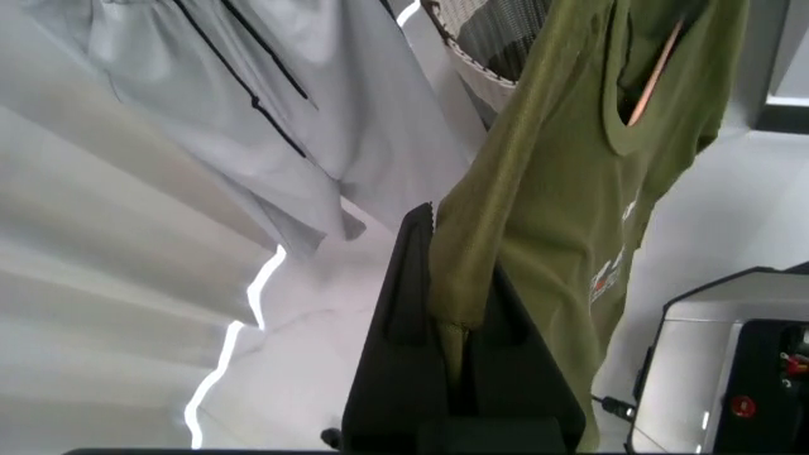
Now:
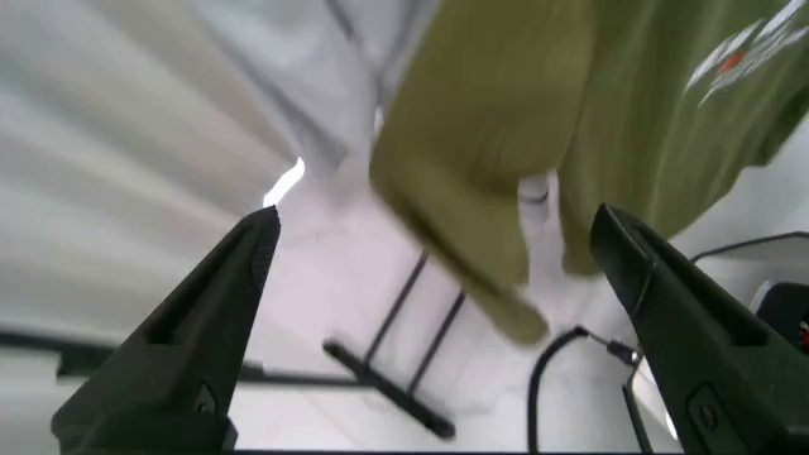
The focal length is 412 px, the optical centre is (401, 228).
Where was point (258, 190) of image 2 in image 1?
[241, 280]
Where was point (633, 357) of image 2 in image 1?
[628, 413]
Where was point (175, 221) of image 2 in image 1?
[159, 325]
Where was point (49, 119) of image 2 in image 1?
[26, 247]
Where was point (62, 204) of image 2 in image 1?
[41, 327]
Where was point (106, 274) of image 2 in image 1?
[90, 392]
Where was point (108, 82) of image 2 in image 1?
[84, 202]
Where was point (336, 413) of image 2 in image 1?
out of view
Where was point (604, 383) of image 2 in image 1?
[610, 438]
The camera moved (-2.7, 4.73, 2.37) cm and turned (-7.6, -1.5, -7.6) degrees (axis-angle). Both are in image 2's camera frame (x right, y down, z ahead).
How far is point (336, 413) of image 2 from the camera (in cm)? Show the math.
Match in image 1: out of view, so can't triangulate
Depth by eye ≈ 104.5 cm
